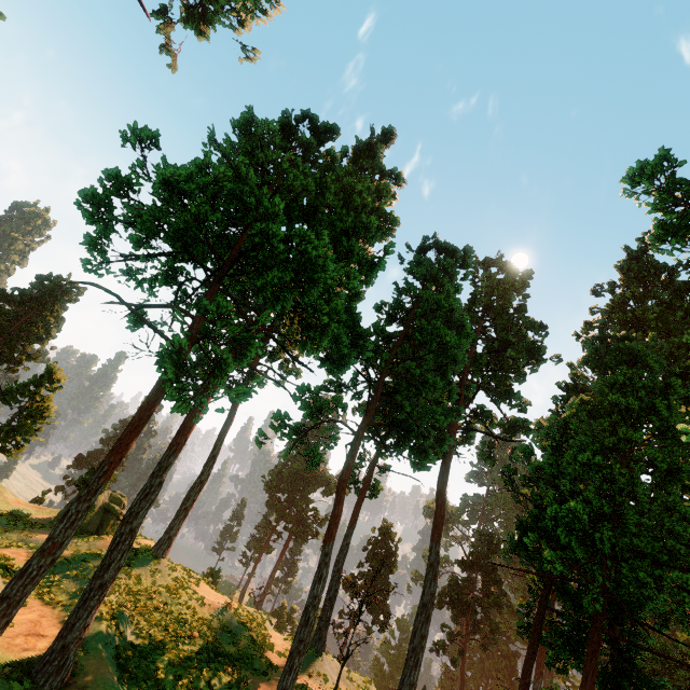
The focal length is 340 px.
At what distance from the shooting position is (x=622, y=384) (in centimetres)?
1647

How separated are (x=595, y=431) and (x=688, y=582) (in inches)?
249

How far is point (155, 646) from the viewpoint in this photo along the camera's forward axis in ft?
50.4

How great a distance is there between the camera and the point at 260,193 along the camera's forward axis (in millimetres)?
13180

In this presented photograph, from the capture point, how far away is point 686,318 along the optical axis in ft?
89.2

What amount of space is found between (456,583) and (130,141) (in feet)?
187

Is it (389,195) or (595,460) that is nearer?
(595,460)

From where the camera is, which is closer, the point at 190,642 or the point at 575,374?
the point at 190,642

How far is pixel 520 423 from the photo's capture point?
3017 cm

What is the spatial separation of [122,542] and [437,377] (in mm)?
17089

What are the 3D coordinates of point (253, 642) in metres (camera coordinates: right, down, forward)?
(-5.28, 17.22, 20.00)

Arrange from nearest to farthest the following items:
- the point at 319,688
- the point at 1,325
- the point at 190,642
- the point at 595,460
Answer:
the point at 595,460
the point at 190,642
the point at 319,688
the point at 1,325

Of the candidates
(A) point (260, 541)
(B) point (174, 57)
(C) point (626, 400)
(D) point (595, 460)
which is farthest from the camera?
(A) point (260, 541)

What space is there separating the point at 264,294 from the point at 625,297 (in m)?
34.4

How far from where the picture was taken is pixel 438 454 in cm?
2783

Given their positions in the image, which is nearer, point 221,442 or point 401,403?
point 401,403

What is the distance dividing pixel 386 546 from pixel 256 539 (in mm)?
34161

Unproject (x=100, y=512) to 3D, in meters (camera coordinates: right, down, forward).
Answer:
(-19.92, 13.67, 28.14)

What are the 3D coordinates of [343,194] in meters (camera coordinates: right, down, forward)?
(-0.09, -8.71, 19.97)

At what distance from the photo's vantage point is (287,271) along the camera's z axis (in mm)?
12445

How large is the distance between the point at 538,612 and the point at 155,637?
20048 mm

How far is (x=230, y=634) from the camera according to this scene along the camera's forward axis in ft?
63.7

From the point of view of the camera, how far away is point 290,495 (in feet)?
204
